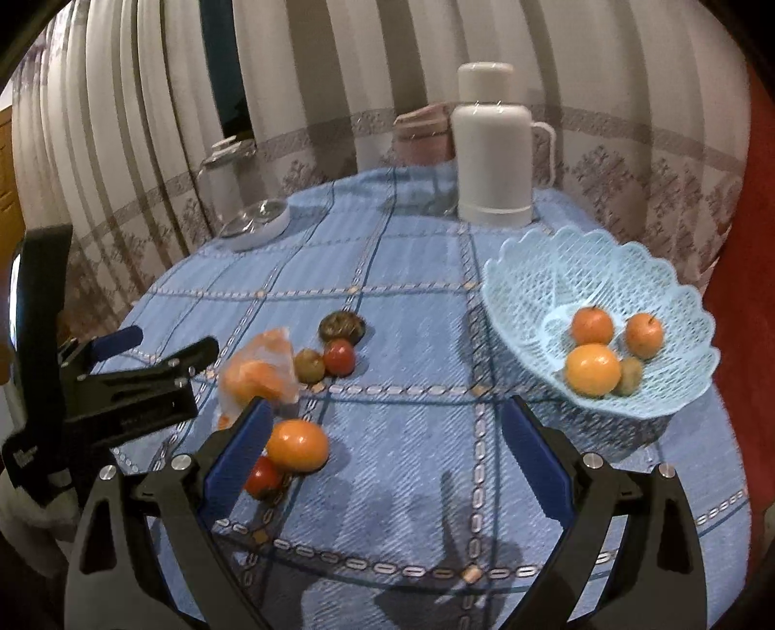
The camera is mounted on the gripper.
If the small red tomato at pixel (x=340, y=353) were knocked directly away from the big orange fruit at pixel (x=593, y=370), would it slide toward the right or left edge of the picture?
Left.
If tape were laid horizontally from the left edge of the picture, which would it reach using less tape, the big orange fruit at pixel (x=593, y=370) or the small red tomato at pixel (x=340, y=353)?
The small red tomato.
